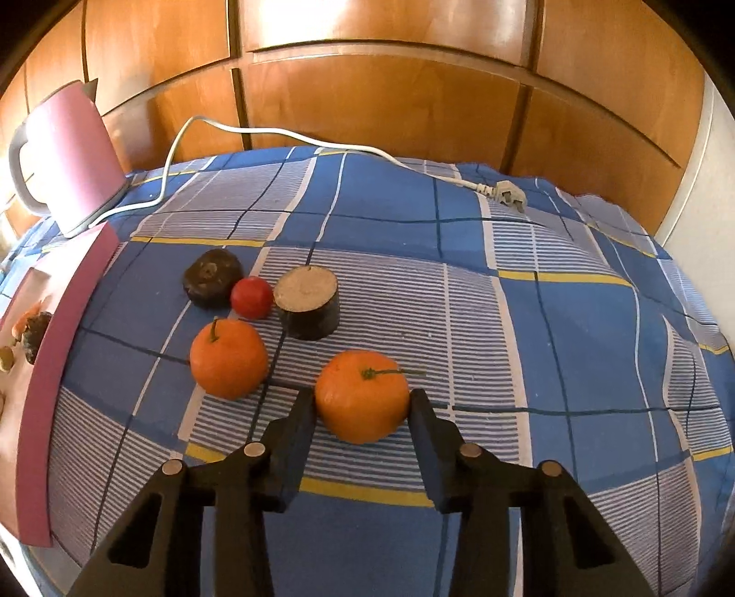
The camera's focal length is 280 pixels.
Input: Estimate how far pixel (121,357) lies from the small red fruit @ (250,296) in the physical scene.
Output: ~10.5 centimetres
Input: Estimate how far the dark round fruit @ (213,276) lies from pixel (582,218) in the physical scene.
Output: ~39.8 centimetres
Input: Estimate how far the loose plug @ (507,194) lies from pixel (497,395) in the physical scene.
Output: ~20.5 centimetres
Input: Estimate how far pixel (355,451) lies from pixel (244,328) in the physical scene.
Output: ~7.4 centimetres
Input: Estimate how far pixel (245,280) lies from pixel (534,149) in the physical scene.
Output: ~39.6 centimetres
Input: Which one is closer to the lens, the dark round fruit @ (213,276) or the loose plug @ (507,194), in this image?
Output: the dark round fruit
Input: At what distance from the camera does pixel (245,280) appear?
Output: ~14.8 centimetres
